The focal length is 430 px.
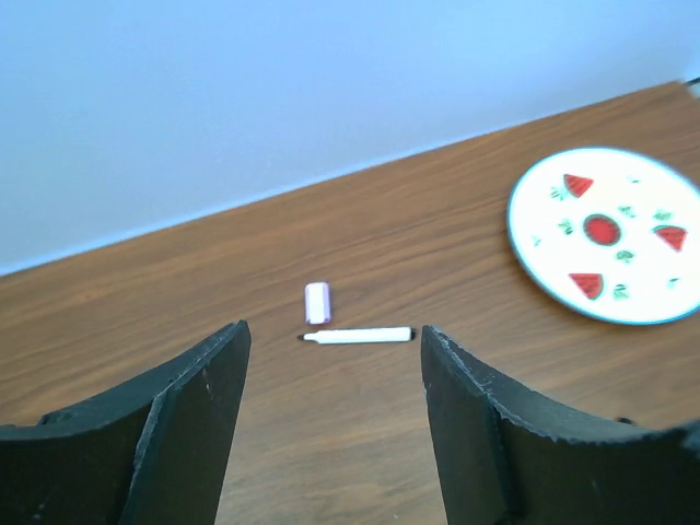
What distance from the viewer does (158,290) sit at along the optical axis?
17.51 inches

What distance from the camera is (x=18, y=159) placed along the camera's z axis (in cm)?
35.9

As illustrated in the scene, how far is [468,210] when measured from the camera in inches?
18.40

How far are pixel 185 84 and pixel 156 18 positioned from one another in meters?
0.057

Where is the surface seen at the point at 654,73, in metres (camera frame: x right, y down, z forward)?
(0.368, -0.237, 0.521)

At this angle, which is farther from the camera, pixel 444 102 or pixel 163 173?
pixel 444 102

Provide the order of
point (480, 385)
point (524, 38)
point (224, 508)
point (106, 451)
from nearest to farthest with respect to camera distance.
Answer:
1. point (106, 451)
2. point (480, 385)
3. point (224, 508)
4. point (524, 38)

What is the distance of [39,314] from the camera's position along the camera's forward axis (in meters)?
0.441

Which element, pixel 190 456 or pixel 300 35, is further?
pixel 300 35

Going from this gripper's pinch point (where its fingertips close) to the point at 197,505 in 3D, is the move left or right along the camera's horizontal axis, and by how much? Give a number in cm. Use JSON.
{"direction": "left", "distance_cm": 3.0}

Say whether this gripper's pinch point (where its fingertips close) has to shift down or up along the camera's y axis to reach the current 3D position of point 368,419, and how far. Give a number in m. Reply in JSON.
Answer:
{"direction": "down", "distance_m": 0.111}

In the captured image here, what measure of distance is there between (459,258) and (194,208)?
11.70 inches

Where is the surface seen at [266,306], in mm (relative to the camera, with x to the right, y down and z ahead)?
(-91, 41, 429)

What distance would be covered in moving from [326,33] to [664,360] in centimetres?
41.2

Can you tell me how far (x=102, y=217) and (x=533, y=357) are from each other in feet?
1.493

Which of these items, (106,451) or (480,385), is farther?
(480,385)

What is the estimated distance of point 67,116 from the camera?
34.0 cm

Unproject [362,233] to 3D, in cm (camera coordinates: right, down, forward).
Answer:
(0.6, -3.5, 46.2)

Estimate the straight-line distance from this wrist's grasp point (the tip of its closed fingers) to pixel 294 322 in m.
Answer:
0.279

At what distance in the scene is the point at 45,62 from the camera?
0.301 m

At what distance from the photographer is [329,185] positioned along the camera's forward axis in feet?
1.622

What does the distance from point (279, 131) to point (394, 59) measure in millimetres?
129

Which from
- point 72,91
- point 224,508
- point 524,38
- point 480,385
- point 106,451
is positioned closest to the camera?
point 106,451

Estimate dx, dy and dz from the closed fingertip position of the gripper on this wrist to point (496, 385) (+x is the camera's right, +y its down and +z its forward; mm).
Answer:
(38, 2, -56)

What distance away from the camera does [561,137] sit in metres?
0.507

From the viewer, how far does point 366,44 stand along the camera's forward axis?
1.205ft

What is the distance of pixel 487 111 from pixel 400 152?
10.8 centimetres
